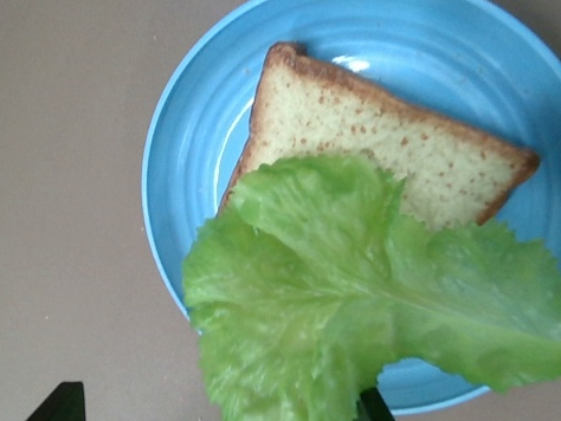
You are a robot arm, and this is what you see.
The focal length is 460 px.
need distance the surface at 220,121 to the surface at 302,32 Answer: Approximately 2.2 in
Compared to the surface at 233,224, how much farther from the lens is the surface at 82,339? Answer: Approximately 6.4 in
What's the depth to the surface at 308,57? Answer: Approximately 7.4 in
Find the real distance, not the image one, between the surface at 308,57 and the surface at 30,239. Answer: Approximately 9.2 in
